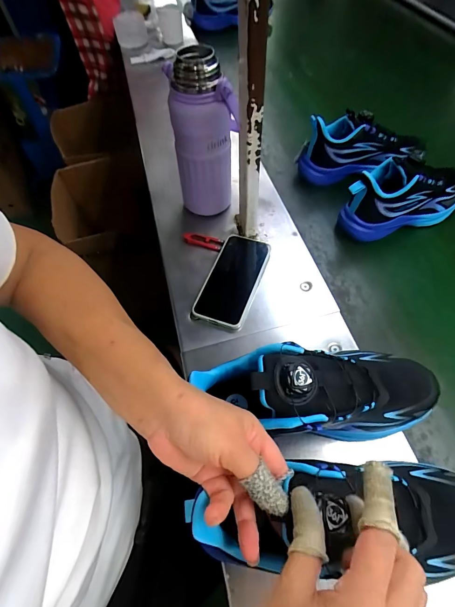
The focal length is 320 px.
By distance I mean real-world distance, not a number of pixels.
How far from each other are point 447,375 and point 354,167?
0.411 metres

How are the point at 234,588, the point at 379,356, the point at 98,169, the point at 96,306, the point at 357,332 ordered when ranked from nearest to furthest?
the point at 96,306, the point at 234,588, the point at 379,356, the point at 357,332, the point at 98,169

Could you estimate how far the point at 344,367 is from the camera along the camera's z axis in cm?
32.4

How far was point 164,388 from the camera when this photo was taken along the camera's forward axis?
234mm

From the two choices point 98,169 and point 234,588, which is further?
point 98,169

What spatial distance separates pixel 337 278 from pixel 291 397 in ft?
0.952

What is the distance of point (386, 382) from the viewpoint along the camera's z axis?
0.341 meters

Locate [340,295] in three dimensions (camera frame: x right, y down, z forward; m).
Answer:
(0.176, -0.012, 0.499)

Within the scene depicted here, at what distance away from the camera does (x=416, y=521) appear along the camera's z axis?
266 mm

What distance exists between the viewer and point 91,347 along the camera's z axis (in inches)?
10.25

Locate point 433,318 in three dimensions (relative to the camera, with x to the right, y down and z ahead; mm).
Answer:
(312, 23, 484)

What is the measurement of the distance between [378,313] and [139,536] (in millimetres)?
420

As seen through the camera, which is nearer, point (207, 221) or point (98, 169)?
point (207, 221)

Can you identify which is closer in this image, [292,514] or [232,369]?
[292,514]

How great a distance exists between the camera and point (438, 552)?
27.3 centimetres

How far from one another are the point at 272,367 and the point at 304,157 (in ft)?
1.664

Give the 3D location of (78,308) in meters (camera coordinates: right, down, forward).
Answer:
(-0.127, 0.004, 0.272)

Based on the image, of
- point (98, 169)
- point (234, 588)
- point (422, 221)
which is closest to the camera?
point (234, 588)

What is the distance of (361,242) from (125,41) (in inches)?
41.30

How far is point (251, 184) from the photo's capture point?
0.453 m

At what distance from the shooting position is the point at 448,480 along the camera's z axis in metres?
0.303

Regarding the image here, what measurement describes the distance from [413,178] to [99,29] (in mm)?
1269

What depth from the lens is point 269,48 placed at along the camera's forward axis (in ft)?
3.595
